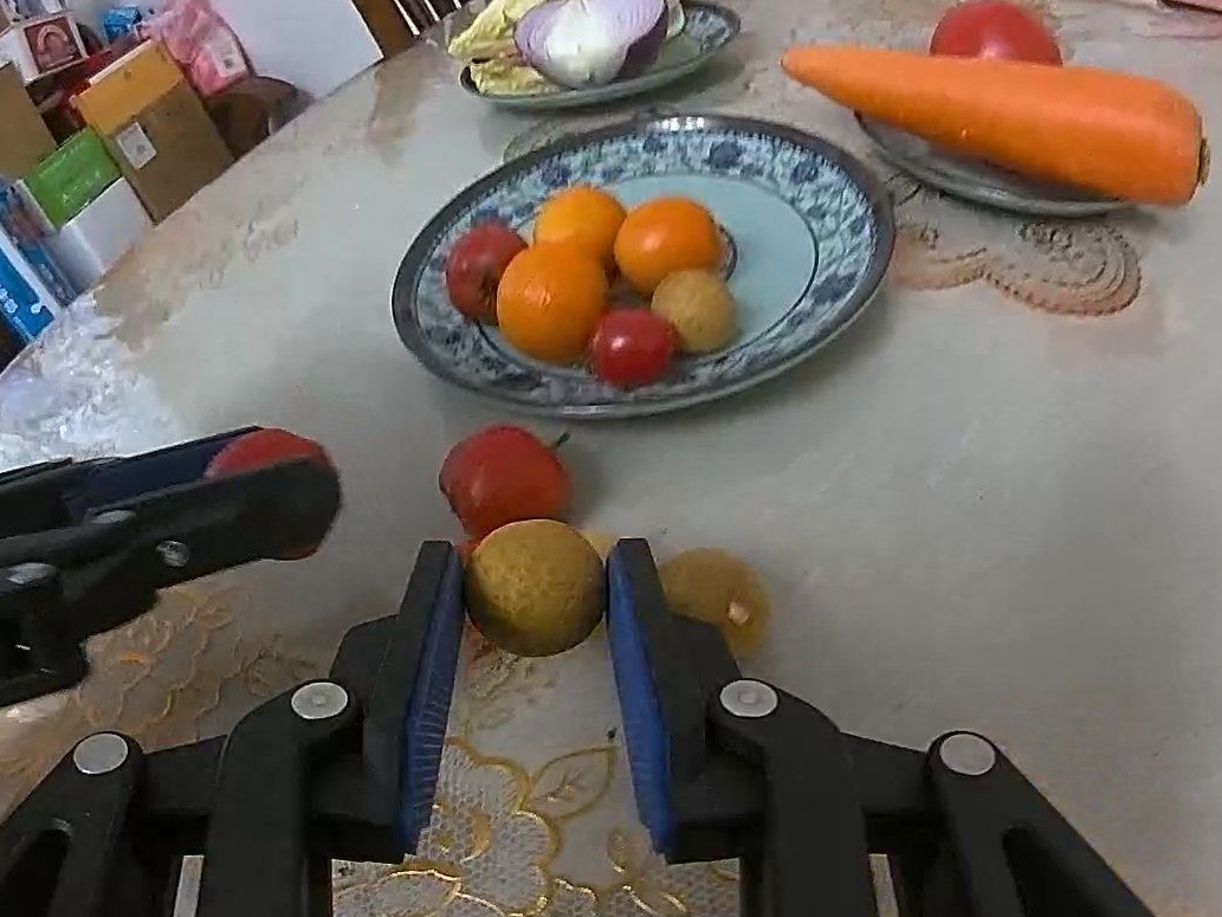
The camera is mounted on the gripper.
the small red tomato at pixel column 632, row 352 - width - 0.022 m.
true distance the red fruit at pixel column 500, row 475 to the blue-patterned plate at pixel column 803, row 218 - 0.152 m.
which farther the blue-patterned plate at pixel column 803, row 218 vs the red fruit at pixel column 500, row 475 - The blue-patterned plate.
